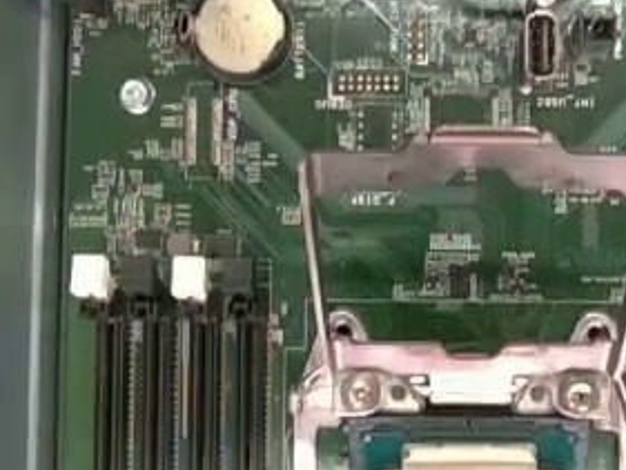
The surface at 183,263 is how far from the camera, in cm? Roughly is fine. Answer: 18 cm.
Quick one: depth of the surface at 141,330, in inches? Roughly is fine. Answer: 8 in.
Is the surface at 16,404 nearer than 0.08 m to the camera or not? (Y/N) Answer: N.
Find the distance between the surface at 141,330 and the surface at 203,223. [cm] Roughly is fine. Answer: 3 cm.
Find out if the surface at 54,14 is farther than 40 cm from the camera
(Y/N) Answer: N.
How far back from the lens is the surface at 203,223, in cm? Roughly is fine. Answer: 20 cm.
